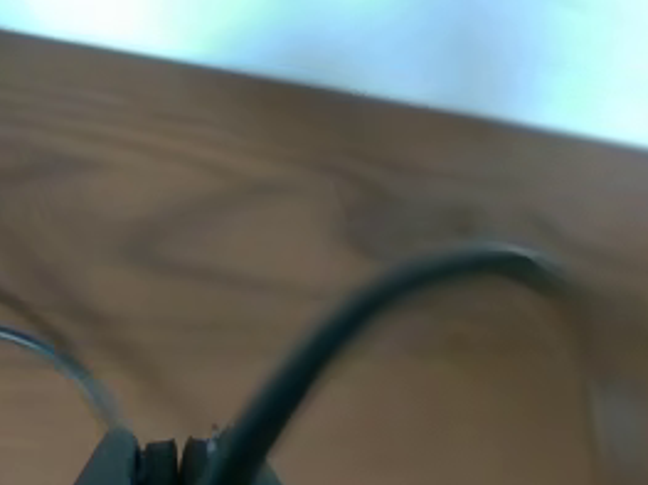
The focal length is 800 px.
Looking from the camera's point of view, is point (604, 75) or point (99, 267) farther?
point (604, 75)

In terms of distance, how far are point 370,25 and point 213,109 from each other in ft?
0.309

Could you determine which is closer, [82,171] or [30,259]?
[30,259]

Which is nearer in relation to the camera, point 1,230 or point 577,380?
point 1,230

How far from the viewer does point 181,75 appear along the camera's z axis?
415 millimetres

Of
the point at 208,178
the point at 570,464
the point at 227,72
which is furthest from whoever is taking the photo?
the point at 570,464

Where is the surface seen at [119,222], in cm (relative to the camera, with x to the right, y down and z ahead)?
(-9.5, -0.9, 36.2)

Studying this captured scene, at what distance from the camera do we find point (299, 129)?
1.495 feet

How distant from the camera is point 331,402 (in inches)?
15.90

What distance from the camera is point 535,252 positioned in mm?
554

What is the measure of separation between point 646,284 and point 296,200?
0.309 metres

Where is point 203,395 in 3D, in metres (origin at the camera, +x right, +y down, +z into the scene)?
(-0.055, 0.068, 0.359)

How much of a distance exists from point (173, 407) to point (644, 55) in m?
0.370

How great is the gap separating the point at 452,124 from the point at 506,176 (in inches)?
2.06

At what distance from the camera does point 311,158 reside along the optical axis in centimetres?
45.5

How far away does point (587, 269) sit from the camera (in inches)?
22.94

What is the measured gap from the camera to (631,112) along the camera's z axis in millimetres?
616

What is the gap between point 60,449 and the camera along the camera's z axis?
0.309 meters

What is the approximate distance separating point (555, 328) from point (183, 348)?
270 millimetres

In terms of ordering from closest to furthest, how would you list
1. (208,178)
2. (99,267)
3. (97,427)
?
1. (97,427)
2. (99,267)
3. (208,178)

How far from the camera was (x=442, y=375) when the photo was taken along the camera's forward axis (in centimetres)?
45.9

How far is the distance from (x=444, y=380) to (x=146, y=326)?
0.596ft

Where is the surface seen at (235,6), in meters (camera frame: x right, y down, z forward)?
(-0.044, -0.115, 0.383)
